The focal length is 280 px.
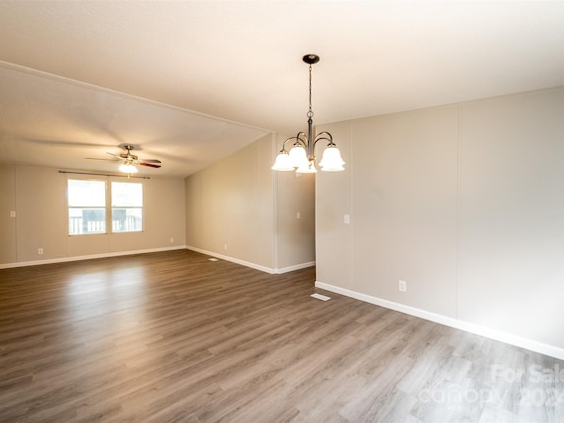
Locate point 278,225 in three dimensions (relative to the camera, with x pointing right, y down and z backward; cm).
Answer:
(-7, 28, -539)

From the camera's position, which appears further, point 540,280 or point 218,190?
point 218,190

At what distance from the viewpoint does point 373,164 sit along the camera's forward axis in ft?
12.7

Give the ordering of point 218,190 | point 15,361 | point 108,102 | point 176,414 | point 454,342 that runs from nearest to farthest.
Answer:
point 176,414 < point 15,361 < point 454,342 < point 108,102 < point 218,190

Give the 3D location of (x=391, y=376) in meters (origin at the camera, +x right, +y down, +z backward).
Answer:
(0.90, 1.36, -2.29)

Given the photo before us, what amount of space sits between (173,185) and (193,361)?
6.48 meters

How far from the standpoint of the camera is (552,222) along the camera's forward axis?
2.67 m

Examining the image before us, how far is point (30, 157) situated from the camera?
525 cm

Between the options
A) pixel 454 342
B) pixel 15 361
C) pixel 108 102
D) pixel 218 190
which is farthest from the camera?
pixel 218 190

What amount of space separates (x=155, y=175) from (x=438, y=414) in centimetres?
760

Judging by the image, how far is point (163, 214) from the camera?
789 centimetres

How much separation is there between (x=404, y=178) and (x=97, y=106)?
13.3ft

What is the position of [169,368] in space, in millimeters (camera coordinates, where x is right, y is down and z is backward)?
(-967, 1347, -2336)

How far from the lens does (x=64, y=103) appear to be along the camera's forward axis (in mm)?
3344

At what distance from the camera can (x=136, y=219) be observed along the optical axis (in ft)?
24.5

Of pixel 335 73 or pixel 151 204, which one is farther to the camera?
pixel 151 204

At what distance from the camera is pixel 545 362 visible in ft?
8.34

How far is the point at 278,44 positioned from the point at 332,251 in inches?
122

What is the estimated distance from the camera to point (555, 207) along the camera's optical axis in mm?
2649

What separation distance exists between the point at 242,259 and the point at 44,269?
4.08 metres

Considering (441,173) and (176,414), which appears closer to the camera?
(176,414)

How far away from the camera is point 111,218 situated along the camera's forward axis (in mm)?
6981

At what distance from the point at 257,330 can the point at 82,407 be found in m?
1.63
